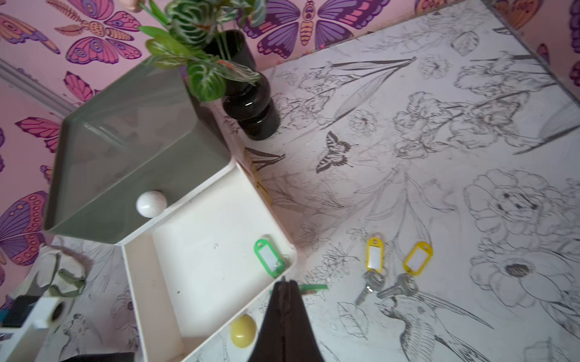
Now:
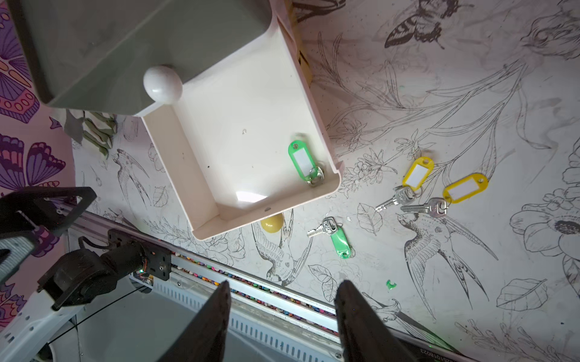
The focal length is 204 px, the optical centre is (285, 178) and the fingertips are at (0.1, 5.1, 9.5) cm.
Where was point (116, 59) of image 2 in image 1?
[119, 188]
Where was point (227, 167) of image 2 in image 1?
[198, 287]
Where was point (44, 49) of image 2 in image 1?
[66, 193]
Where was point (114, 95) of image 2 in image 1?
[106, 220]
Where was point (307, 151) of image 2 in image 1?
[272, 247]
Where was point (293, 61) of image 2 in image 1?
[252, 185]
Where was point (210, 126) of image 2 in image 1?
[185, 249]
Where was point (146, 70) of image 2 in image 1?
[140, 194]
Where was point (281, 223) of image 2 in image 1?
[253, 332]
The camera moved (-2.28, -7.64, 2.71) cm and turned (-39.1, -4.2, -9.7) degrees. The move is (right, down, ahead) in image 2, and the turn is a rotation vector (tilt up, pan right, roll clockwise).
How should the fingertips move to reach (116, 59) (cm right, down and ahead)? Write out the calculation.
In image 1: (119, 188)
Lens distortion: small, but non-square pixels can throw off triangulation
Depth ≈ 14.8 cm
Right of the camera ≈ -12.3 cm
Down from the camera ≈ -8.1 cm
From the fingertips = (right, down, depth) - fingertips = (-12.3, -8.1, 14.8) - (0.1, 5.1, 9.5) = (-12.4, -13.2, 5.3) cm
Between the fingers? no
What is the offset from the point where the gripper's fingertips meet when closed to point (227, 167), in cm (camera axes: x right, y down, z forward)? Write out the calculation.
In image 1: (198, 287)
Lens distortion: small, but non-square pixels can throw off triangulation
Depth ≈ 28.4 cm
Right of the camera ≈ -8.1 cm
Down from the camera ≈ -1.3 cm
From the fingertips = (right, down, depth) - fingertips = (-8.1, -1.3, 28.4) - (0.1, 5.1, 9.5) = (-8.2, -6.4, 18.9) cm
Between the fingers? no
